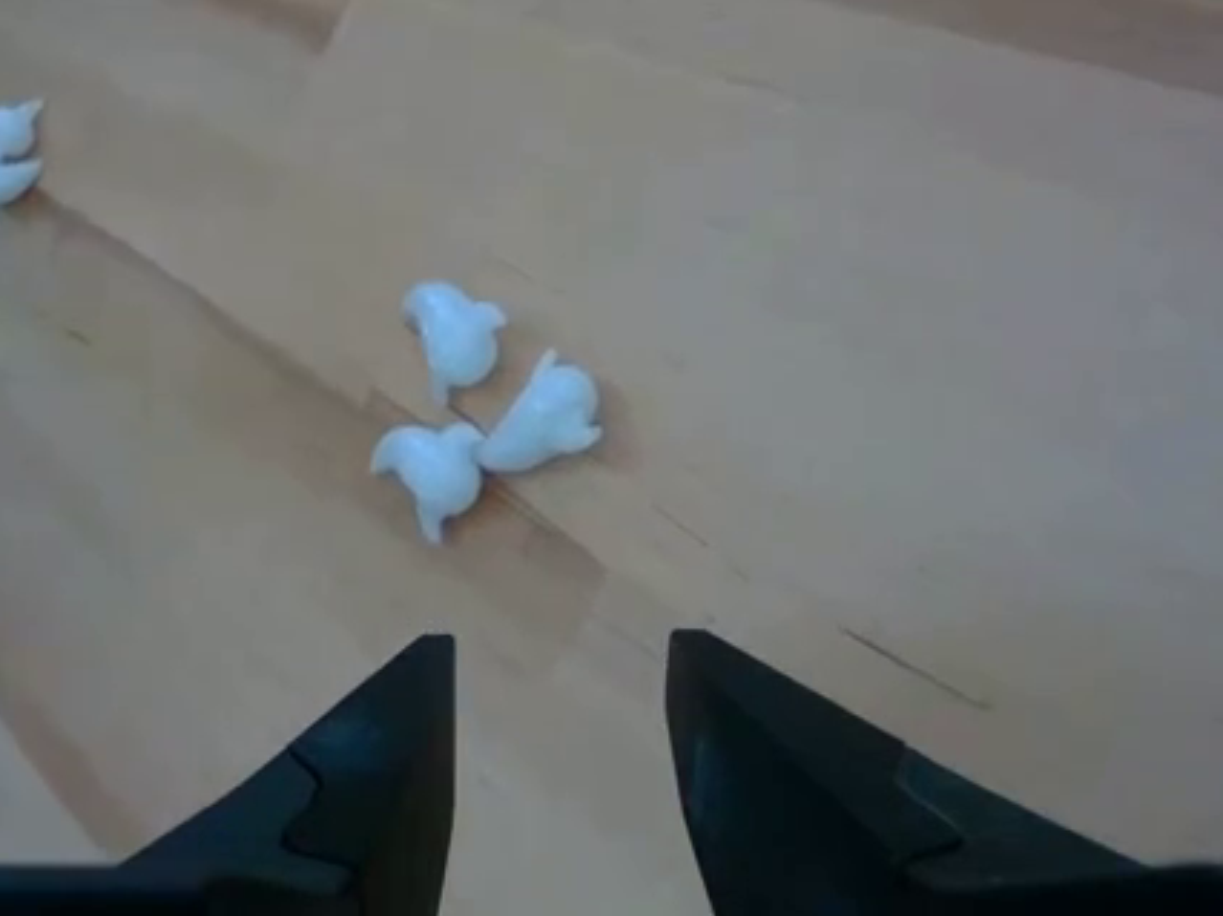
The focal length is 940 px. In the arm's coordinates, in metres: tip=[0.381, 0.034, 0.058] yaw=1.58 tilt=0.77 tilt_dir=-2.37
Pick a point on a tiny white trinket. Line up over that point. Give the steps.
Tiny white trinket: pixel (457, 323)
Going straight down, the gripper lands at: (747, 661)
Gap right in the image: about -0.054 m
Gap up in the image: about 0.069 m
Image right, in the arm's axes = (cos(yaw), sin(yaw)) = (cos(1.58), sin(1.58)) = (-0.009, 1.000)
Image up, in the arm's axes = (-sin(yaw), cos(yaw)) = (-1.000, -0.009)
Move = gap right * image right + gap up * image up = -0.054 * (-0.009, 1.000) + 0.069 * (-1.000, -0.009) = (-0.069, -0.055) m
Goal = tip + move = (0.381, 0.034) + (-0.069, -0.055) = (0.312, -0.021) m
Distance to move = sqrt((-0.069)^2 + (-0.055)^2) = 0.088 m
Lined up before the move (within 0.02 m)? 0.088 >= 0.02, so no
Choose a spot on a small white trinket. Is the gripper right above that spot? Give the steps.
Small white trinket: pixel (420, 452)
Going straight down, the gripper lands at: (747, 661)
Gap right in the image: about -0.063 m
Gap up in the image: about 0.043 m
Image right, in the arm's axes = (cos(yaw), sin(yaw)) = (cos(1.58), sin(1.58)) = (-0.009, 1.000)
Image up, in the arm's axes = (-sin(yaw), cos(yaw)) = (-1.000, -0.009)
Move = gap right * image right + gap up * image up = -0.063 * (-0.009, 1.000) + 0.043 * (-1.000, -0.009) = (-0.042, -0.063) m
Goal = tip + move = (0.381, 0.034) + (-0.042, -0.063) = (0.339, -0.029) m
Distance to move = sqrt((-0.042)^2 + (-0.063)^2) = 0.076 m
Lined up (within 0.02 m)? 0.076 >= 0.02, so no
